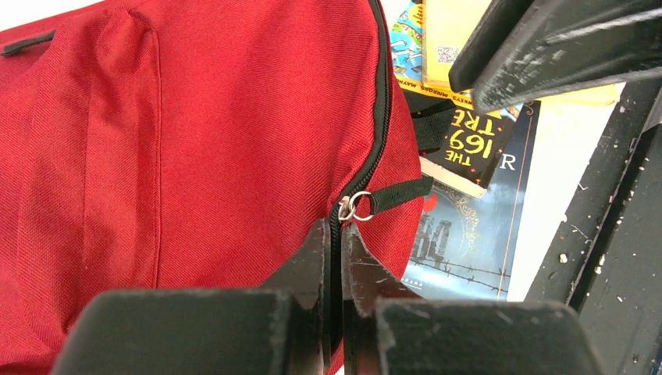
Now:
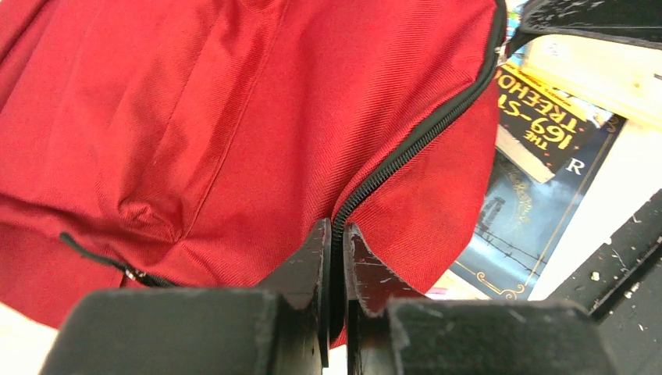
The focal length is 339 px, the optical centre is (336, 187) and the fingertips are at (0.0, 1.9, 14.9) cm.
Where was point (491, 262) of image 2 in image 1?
[457, 293]
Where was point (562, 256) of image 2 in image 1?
[523, 257]
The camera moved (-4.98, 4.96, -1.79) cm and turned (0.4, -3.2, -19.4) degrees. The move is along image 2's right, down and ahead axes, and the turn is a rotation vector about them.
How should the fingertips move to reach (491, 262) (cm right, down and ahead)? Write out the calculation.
Match in image 1: (457, 293)
Lens distortion: small
Corrected for the turn = (457, 293) rotated by (-0.4, 3.2, 19.4) degrees = (435, 336)
Shift in y = 336 − 262 = 74 px
Pixels from centre = 336 − 187 = 149 px
Depth = (focal length × move down − pixels from centre × move ahead) / shift = (339 × 4.96 − 149 × (-1.79)) / 74 = (1681.44 − (-266.71)) / 74 = 1948.15 / 74 = 26.3 cm
Right of the camera = (x − centre x) × depth / focal length = (491 − 336) × 26.3 / 339 = 12.0 cm
Down from the camera = (y − centre y) × depth / focal length = (262 − 187) × 26.3 / 339 = 5.8 cm
From the fingertips = (right, down, depth) − fingertips = (12.0, 5.8, 26.3) − (0.0, 1.9, 14.9) = (12.0, 3.9, 11.4) cm
Between the fingers? no
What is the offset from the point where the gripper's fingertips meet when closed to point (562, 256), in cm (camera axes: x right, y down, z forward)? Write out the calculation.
Match in image 1: (523, 257)
Lens distortion: small
Corrected for the turn = (523, 257) rotated by (-0.4, 3.2, 19.4) degrees = (513, 325)
Shift in y = 325 − 256 = 69 px
Pixels from centre = 325 − 187 = 138 px
Depth = (focal length × move down − pixels from centre × move ahead) / shift = (339 × 4.96 − 138 × (-1.79)) / 69 = (1681.44 − (-247.02)) / 69 = 1928.46 / 69 = 27.9 cm
Right of the camera ≈ 18.8 cm
Down from the camera ≈ 5.8 cm
From the fingertips = (right, down, depth) − fingertips = (18.8, 5.8, 27.9) − (0.0, 1.9, 14.9) = (18.8, 3.9, 13.0) cm
Between the fingers? no
